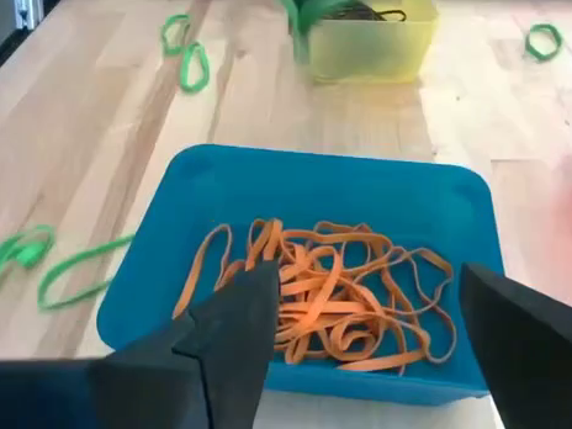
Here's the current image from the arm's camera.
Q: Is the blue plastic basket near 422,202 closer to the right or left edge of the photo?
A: right
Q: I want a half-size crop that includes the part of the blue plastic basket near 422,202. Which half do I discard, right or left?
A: left
